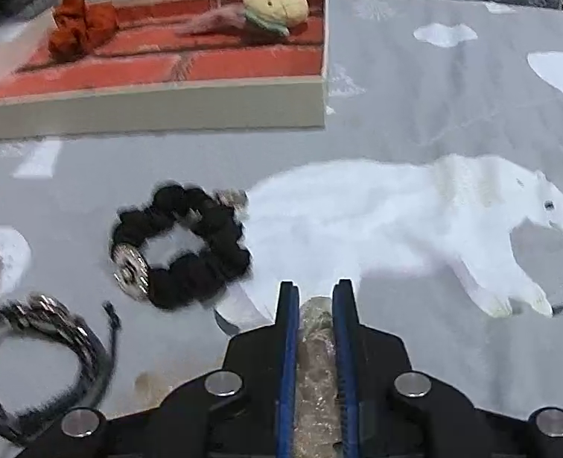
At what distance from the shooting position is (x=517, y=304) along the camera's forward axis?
0.175 m

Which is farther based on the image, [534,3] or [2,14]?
[2,14]

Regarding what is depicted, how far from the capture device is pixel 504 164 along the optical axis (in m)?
0.236

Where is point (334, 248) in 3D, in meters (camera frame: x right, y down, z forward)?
(0.024, 0.009, 0.211)

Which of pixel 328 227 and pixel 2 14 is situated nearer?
pixel 328 227

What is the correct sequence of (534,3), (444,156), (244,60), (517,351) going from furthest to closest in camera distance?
(534,3)
(244,60)
(444,156)
(517,351)

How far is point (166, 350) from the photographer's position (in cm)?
18.1

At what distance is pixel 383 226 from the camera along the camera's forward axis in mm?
218

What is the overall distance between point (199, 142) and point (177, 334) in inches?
5.52

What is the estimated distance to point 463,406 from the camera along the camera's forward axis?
0.069 m

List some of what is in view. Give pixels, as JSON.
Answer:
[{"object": "clear crinkled scrunchie", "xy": [319, 394]}]

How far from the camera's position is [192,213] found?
0.761 ft

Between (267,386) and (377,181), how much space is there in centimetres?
17.9

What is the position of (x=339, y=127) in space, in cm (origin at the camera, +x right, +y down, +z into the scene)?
(3.6, -6.3, 28.4)

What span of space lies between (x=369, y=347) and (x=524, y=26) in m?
0.440

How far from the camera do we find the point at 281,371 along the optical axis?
8.3 cm

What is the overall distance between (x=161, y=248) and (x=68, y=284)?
5.1 cm

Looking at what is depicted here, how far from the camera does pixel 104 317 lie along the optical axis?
194mm
